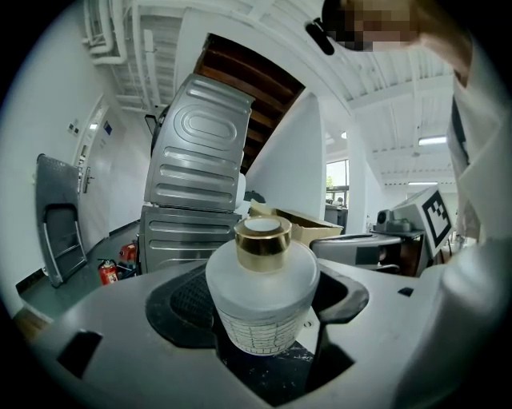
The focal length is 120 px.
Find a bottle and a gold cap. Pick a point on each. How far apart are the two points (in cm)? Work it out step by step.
Bottle: at (264, 275), depth ~ 6.5 cm
Gold cap: at (262, 237), depth ~ 6.4 cm
Gap in the image plane ~ 2.4 cm
Depth gap = 6.5 - 6.4 = 0.1 cm
Straight-line distance = sqrt(gap in the image plane**2 + depth gap**2) = sqrt(2.4**2 + 0.1**2) = 2.4 cm
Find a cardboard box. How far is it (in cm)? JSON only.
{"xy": [308, 229], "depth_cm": 59.3}
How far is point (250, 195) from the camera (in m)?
1.420
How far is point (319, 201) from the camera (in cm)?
106.3
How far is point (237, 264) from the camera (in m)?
0.074
